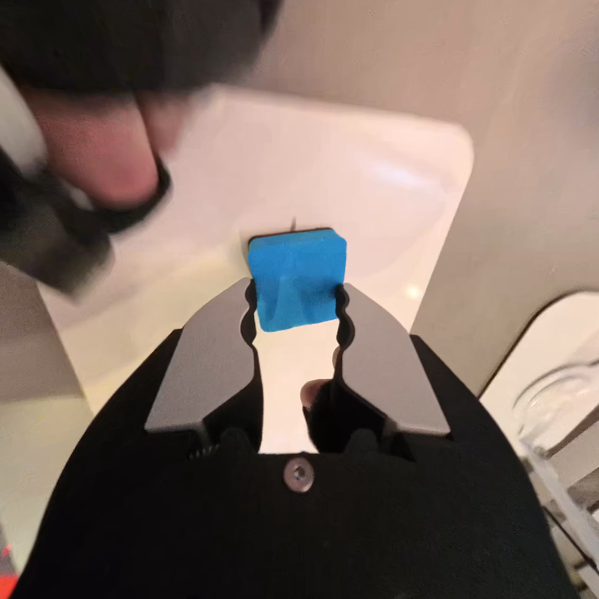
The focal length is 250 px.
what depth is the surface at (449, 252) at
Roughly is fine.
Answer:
Maybe 16 centimetres.
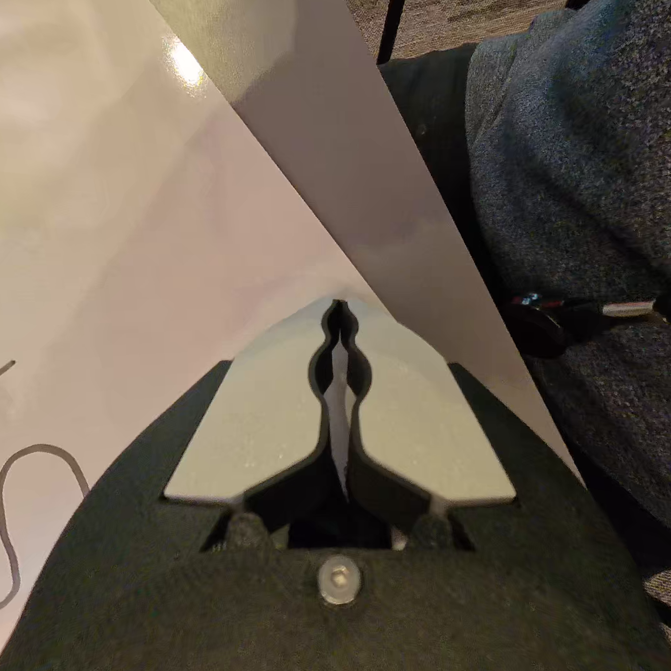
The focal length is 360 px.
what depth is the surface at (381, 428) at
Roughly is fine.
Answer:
Maybe 8 centimetres.
